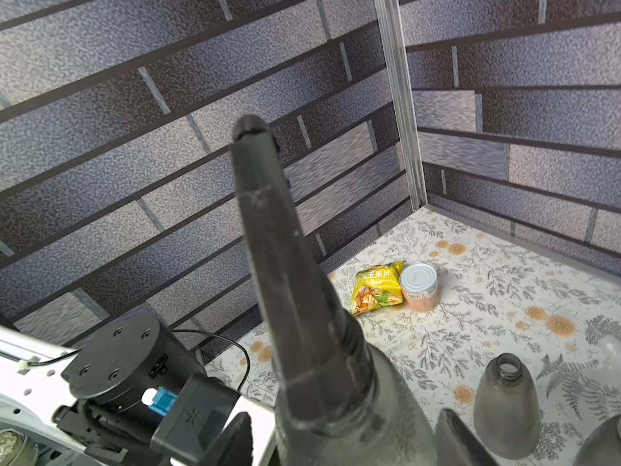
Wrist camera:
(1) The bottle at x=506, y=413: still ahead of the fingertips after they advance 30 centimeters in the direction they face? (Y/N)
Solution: N
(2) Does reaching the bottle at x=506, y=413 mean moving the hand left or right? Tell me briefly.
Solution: Hmm, right.
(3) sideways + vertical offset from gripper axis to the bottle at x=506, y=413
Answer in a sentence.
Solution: You'd move 19.3 centimeters to the right and 22.7 centimeters down.
